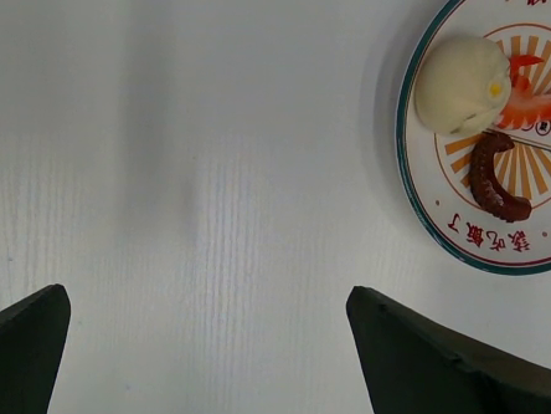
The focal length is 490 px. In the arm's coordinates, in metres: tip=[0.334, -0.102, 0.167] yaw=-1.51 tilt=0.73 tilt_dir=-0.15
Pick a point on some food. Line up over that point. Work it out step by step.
Food: pixel (462, 87)
Where the gripper would land: (169, 229)
Offset right in the image ≈ 0.161 m
Offset up in the image ≈ 0.085 m
Image right, in the arm's axes = (cos(yaw), sin(yaw)) = (cos(-1.51), sin(-1.51)) = (0.061, -0.998)
Image up, in the arm's axes = (-sin(yaw), cos(yaw)) = (0.998, 0.061)
Move = offset right × image right + offset up × image up = 0.161 × (0.061, -0.998) + 0.085 × (0.998, 0.061) = (0.095, -0.155) m
Target = tip + move = (0.334, -0.102) + (0.095, -0.155) = (0.429, -0.257) m
Length of the move = √(0.095² + (-0.155)²) = 0.182 m
Already lined up (within 0.02 m)? 0.182 ≥ 0.02, so no
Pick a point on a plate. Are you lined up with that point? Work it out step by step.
Plate: pixel (542, 4)
Where the gripper would land: (169, 229)
Offset right in the image ≈ 0.236 m
Offset up in the image ≈ 0.144 m
Image right, in the arm's axes = (cos(yaw), sin(yaw)) = (cos(-1.51), sin(-1.51)) = (0.061, -0.998)
Image up, in the arm's axes = (-sin(yaw), cos(yaw)) = (0.998, 0.061)
Move = offset right × image right + offset up × image up = 0.236 × (0.061, -0.998) + 0.144 × (0.998, 0.061) = (0.158, -0.227) m
Target = tip + move = (0.334, -0.102) + (0.158, -0.227) = (0.492, -0.329) m
Length of the move = √(0.158² + (-0.227)²) = 0.277 m
Lined up (within 0.02 m)? 0.277 ≥ 0.02, so no
